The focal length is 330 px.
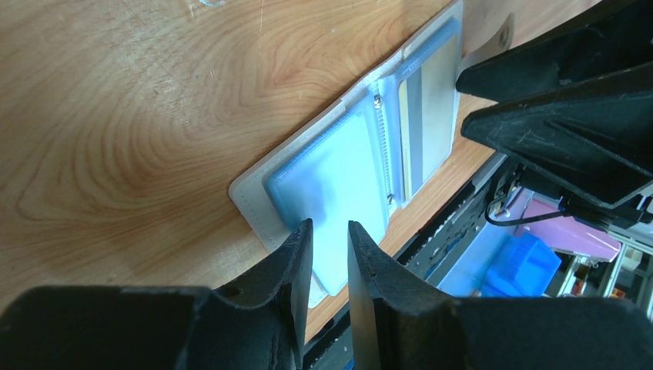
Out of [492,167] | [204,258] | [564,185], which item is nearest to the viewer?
[204,258]

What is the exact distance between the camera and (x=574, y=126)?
0.493ft

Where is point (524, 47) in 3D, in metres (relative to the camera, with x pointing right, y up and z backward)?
(0.100, 0.074, -0.173)

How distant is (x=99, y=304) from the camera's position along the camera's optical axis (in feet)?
0.108

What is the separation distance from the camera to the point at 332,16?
120mm

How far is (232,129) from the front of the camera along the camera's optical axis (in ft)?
0.357

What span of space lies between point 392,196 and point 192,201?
12.5cm

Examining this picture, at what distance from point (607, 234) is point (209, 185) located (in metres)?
0.893

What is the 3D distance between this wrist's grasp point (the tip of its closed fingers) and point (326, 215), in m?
0.010

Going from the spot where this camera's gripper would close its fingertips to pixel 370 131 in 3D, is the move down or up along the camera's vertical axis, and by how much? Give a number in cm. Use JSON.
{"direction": "up", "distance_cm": 4.4}

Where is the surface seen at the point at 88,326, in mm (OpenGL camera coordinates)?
(-23, -13, -31)

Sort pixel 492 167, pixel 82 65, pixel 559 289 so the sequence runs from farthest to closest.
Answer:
pixel 559 289, pixel 492 167, pixel 82 65

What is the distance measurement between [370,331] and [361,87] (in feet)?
0.351

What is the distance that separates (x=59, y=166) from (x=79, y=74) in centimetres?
2.2

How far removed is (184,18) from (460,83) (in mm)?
156

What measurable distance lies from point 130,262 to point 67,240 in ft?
0.064

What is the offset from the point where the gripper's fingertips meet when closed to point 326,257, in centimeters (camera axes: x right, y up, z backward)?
(-0.2, -1.8, -2.2)

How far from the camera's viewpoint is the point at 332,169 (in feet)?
0.482

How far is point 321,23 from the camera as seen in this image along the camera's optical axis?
11.7 centimetres

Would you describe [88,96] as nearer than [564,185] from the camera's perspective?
Yes

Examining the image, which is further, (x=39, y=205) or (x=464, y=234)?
(x=464, y=234)

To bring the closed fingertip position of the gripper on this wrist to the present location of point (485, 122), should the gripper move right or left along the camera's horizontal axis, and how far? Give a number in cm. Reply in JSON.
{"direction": "right", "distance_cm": 7.5}

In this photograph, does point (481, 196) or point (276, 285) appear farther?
point (481, 196)

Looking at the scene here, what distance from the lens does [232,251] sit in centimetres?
13.2

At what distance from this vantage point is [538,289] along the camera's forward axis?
2.625 ft

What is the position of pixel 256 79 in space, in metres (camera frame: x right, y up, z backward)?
(-0.024, 0.035, -0.107)

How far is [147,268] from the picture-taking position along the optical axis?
10.7 centimetres
